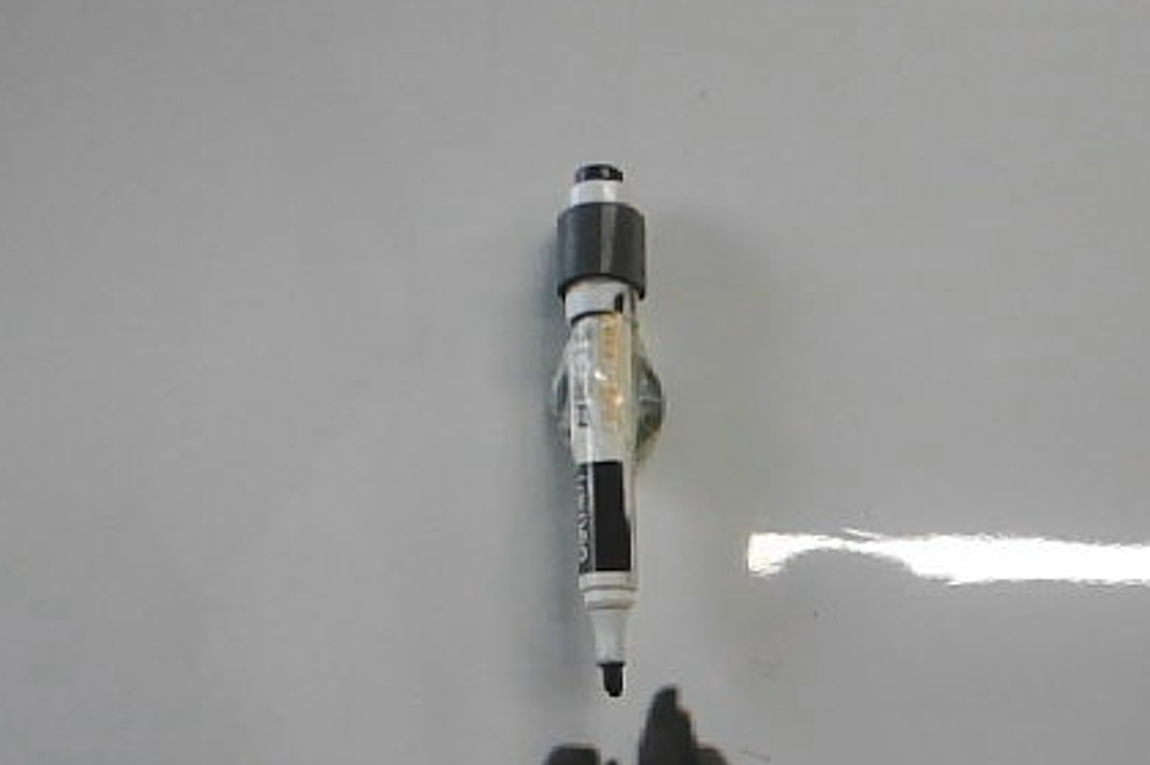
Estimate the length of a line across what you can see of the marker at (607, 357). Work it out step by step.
Physical size: about 13.7 cm
Opposite edges: (607, 165), (607, 692)
Apparent size = 692 - 165 = 527 px
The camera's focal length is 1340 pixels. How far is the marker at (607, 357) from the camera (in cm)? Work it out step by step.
Distance = focal length * physical size / apparent size = 1340 * 13.7 / 527 = 34.8 cm
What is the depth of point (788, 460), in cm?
36.3
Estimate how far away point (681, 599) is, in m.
0.359
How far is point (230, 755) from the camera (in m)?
0.357
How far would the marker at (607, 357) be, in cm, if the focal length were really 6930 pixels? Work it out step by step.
Distance = focal length * physical size / apparent size = 6930 * 13.7 / 527 = 180.2 cm
